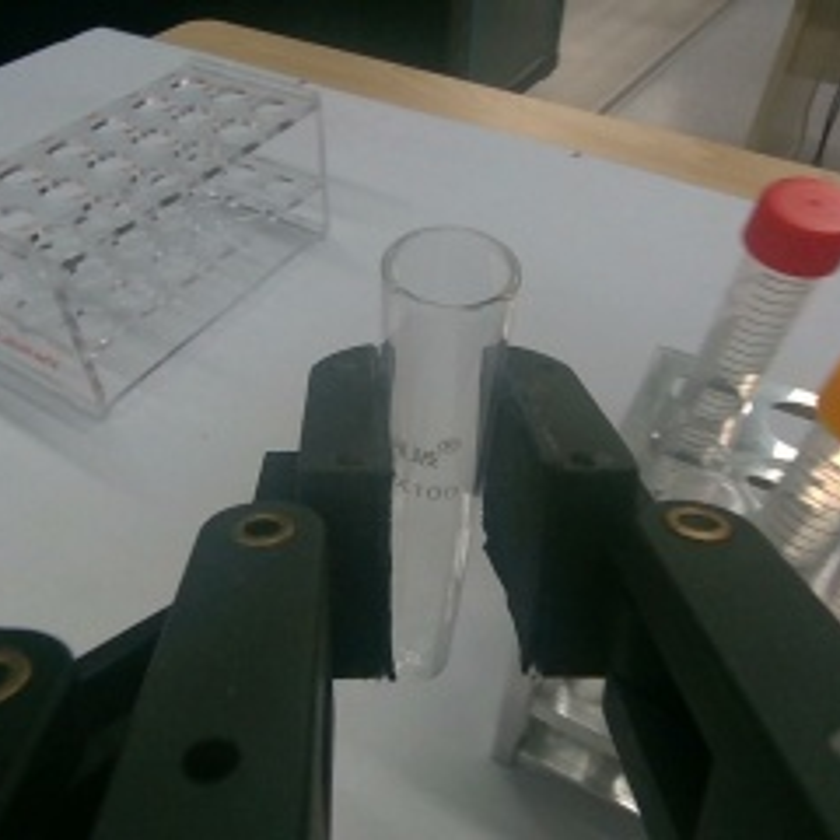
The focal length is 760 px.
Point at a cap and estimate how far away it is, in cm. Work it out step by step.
Location: (806, 218)
Opposite edges: (780, 272), (824, 184)
Size in pixels = √((824 − 780)² + (272 − 184)²) = 98 px
Real size ≈ 2.1 cm
Depth = focal length × real size / size in pixels = 760 × 2.1 / 98 = 16.3 cm
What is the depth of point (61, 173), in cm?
29.6
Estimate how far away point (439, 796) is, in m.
0.20
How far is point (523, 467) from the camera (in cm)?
8.7
